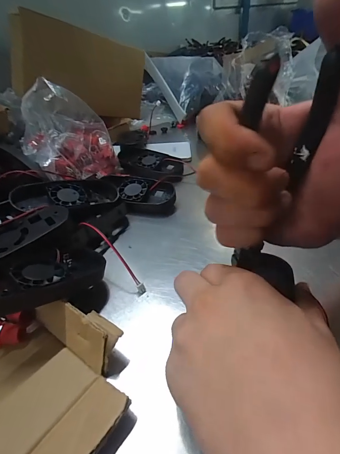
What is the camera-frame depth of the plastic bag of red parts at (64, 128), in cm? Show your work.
Edge pixels: (25, 94), (116, 173)
Actual span across the line of sight ≈ 16.9 cm
Span in the image = √((116 − 25)² + (173 − 94)²) = 121 px
Focal length ≈ 280 px
Distance from the camera = focal length × actual span / span in the image = 280 × 16.9 / 121 = 39.1 cm
